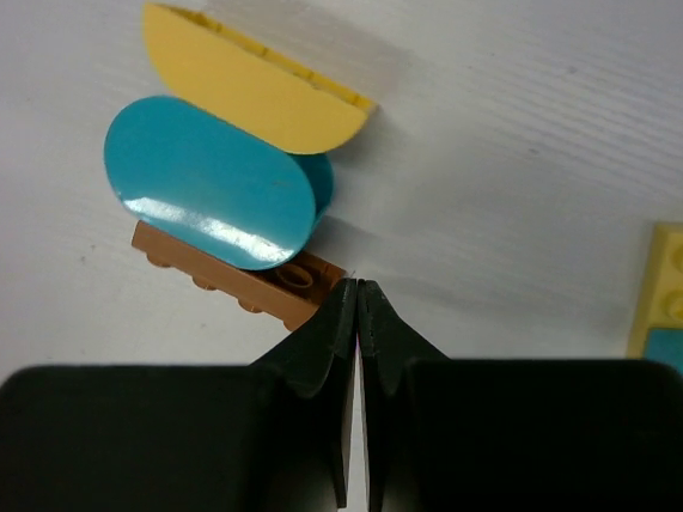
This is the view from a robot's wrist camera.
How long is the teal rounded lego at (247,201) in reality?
6.3 cm

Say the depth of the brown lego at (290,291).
14.5 cm

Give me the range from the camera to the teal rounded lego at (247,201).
13.1 cm

